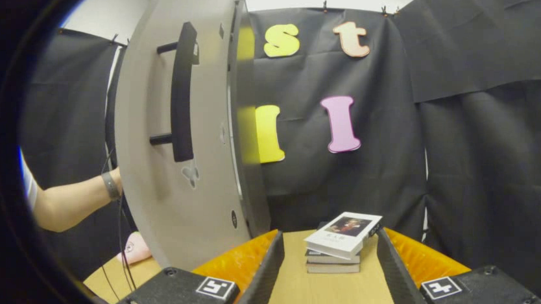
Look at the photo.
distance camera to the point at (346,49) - 32.7 inches
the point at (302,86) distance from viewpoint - 34.3 inches
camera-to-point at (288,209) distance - 35.8 inches
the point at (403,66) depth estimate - 30.1 inches
